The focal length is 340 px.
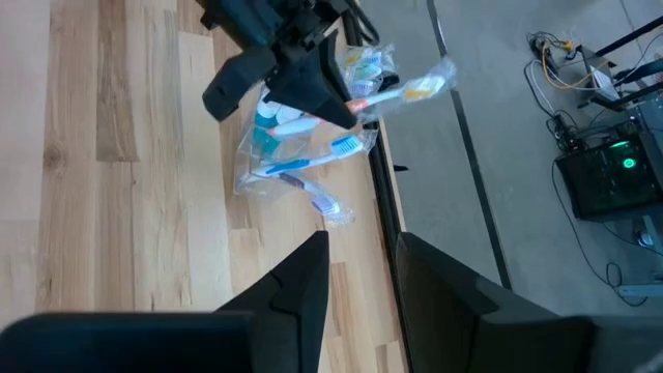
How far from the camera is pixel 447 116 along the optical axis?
2119 mm

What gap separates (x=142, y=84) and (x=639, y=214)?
3028 millimetres

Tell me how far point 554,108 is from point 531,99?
306 mm

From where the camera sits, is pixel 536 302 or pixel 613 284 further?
pixel 613 284

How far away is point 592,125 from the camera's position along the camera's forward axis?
9.136 feet

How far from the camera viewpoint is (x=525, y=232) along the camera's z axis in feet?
7.06

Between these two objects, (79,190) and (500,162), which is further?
(500,162)

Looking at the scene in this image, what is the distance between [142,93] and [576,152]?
295.9 centimetres

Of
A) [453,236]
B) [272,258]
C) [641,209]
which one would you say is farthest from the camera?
[641,209]

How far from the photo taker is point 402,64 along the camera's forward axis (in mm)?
2063

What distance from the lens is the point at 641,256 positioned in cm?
278.7

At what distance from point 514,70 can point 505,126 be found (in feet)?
2.08

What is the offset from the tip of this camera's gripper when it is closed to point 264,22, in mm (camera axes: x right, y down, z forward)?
(-60, -141, 138)

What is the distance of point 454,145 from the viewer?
206.9 cm

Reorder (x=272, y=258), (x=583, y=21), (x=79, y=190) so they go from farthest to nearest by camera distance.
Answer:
(x=583, y=21) > (x=272, y=258) > (x=79, y=190)

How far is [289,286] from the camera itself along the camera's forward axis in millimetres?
69

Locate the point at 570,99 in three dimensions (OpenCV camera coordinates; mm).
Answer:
(2150, -787, 2994)

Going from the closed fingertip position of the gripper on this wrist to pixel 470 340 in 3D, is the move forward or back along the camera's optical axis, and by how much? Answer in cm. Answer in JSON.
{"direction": "back", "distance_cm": 4.9}

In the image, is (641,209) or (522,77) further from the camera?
(522,77)

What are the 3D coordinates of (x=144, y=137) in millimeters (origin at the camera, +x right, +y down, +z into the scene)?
(-217, -58, 387)

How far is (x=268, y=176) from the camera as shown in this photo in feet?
1.24

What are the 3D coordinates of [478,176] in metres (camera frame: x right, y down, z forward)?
(0.918, -0.068, 2.095)

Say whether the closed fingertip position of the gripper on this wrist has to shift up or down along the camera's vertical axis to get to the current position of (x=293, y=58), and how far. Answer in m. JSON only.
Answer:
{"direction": "up", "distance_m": 0.115}

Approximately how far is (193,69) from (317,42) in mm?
233

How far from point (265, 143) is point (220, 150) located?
70mm

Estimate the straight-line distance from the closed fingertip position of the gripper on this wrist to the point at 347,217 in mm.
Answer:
183

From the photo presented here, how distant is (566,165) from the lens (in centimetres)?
255.8
